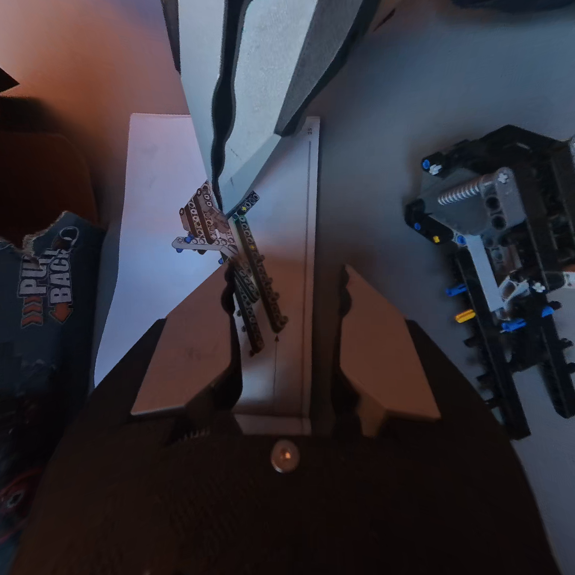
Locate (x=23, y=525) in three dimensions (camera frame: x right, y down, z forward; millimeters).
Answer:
(-129, 116, 117)

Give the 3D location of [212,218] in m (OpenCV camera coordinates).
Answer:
(-0.049, -0.045, 0.157)

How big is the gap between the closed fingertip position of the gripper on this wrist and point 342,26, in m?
0.103

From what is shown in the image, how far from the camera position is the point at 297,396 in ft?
0.490

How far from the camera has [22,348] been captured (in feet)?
0.370

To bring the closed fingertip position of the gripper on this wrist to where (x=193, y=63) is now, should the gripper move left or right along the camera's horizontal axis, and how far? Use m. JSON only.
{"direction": "left", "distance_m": 0.041}

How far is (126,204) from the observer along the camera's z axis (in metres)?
0.160

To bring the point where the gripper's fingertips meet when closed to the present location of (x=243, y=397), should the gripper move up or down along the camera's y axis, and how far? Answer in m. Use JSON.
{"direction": "down", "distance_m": 0.083}

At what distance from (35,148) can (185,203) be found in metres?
0.093

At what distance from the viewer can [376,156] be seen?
0.523 ft

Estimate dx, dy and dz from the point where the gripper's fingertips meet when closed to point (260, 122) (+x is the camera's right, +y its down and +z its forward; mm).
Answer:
(-11, -55, -49)

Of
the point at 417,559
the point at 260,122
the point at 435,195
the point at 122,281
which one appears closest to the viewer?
the point at 417,559

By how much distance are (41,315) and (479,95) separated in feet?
0.951

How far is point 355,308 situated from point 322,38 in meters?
0.093

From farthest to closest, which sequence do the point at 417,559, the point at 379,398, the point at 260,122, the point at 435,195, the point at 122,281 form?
the point at 122,281 > the point at 435,195 > the point at 260,122 > the point at 379,398 > the point at 417,559

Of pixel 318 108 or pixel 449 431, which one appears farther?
pixel 318 108

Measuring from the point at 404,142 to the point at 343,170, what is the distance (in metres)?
0.044

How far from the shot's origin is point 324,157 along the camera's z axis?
160mm

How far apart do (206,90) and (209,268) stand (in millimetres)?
90

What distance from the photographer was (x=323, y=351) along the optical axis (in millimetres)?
154

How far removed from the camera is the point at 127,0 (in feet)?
0.554

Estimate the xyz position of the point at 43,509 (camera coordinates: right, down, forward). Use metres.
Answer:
(-0.046, 0.042, 0.046)

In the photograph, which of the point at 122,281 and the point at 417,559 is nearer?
the point at 417,559

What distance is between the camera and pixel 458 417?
0.198ft

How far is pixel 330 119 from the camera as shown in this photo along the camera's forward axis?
0.161 meters

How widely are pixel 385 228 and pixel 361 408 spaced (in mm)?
123
